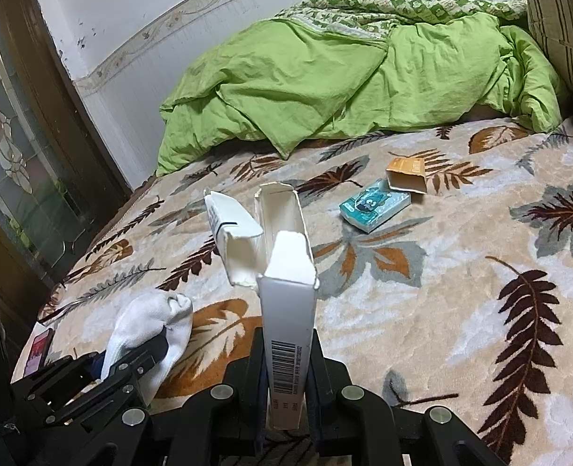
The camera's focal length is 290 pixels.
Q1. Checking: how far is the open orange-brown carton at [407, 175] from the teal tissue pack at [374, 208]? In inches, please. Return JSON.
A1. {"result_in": 2.2}

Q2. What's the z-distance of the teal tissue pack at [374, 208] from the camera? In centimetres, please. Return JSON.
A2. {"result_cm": 31.5}

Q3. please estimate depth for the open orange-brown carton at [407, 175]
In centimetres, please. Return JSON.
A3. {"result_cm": 30.4}

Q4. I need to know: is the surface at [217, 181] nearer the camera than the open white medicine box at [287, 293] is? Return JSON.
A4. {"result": false}

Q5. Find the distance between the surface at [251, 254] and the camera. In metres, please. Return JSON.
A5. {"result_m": 0.104}

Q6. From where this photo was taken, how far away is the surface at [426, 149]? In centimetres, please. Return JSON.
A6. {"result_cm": 43.7}

